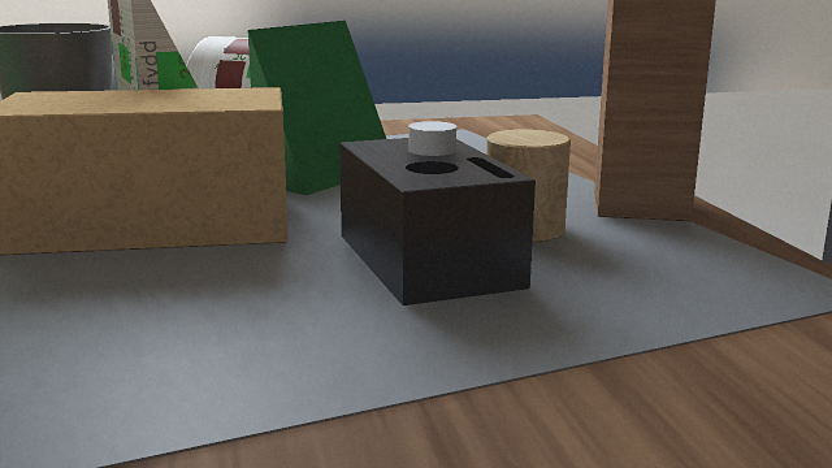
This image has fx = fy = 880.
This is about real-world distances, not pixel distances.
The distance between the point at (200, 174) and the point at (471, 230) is 140 mm.
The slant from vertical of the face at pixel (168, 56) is 0°.
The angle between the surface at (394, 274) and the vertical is 0°.
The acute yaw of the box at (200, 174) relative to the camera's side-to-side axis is 9°.
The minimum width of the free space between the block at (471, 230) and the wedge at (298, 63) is 80 mm.
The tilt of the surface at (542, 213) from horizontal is 90°.
